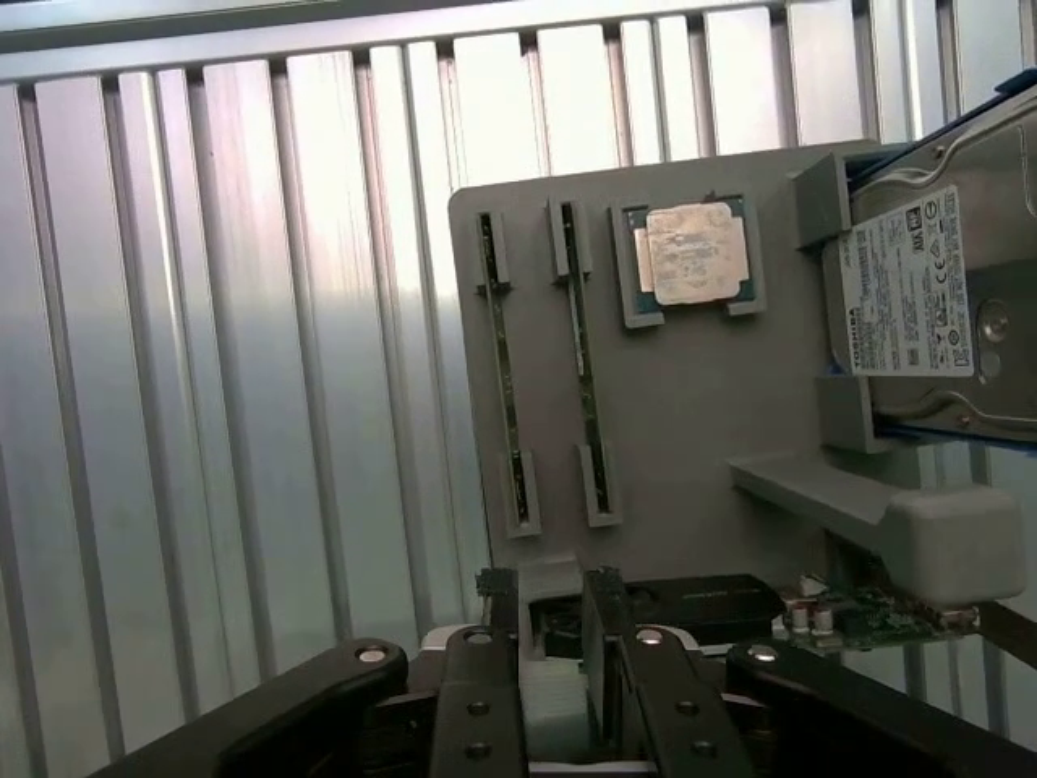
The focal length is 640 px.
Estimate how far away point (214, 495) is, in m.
0.307
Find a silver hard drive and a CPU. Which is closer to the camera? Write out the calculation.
Silver hard drive: at (932, 300), depth ≈ 21.8 cm
CPU: at (695, 258), depth ≈ 28.4 cm
Comparison: 21.8 < 28.4
Closer to the camera: silver hard drive
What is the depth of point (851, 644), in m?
0.228
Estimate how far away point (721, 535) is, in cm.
30.1
